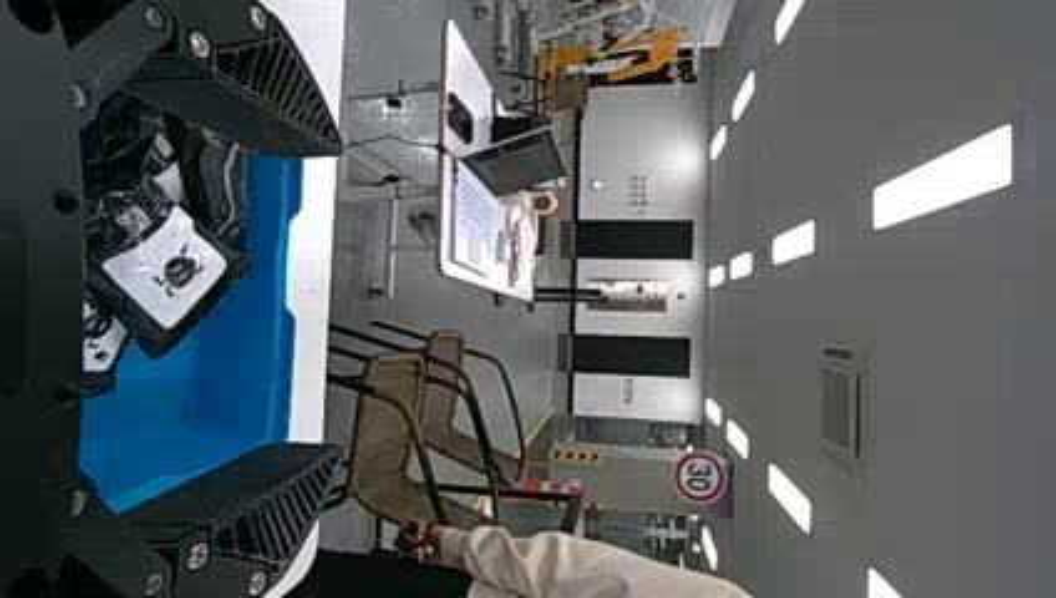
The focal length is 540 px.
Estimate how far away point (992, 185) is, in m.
2.330
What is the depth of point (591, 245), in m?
8.186
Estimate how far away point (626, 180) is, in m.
8.037
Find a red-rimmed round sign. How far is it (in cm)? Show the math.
Location: (701, 477)
Edges: (673, 478), (728, 478)
Size in the image = 728 - 673 = 55 px
Actual size ≈ 47.0 cm
Depth = focal length * actual size / size in the image = 540 * 47.0 / 55 = 461.5 cm
